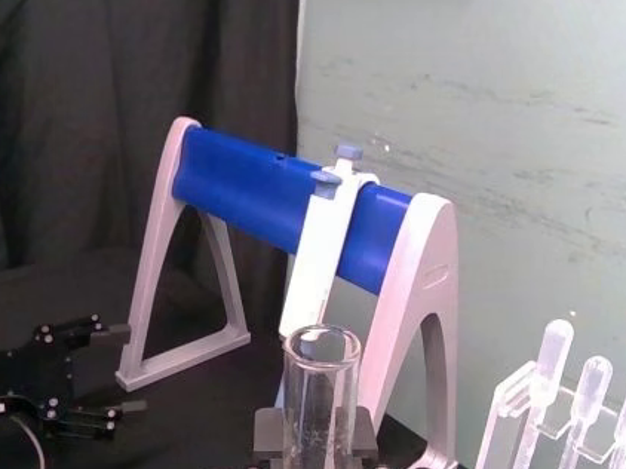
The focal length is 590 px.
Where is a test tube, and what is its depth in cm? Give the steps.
Pixel: (322, 352)
Edge pixels: (284, 433), (352, 436)
Size in the image = √((352 - 284)² + (436 - 433)²) = 68 px
Physical size ≈ 1.6 cm
Depth = focal length × physical size / size in the image = 590 × 1.6 / 68 = 13.9 cm
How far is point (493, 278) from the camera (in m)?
0.81
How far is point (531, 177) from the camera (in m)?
0.73
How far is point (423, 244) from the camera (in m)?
0.36
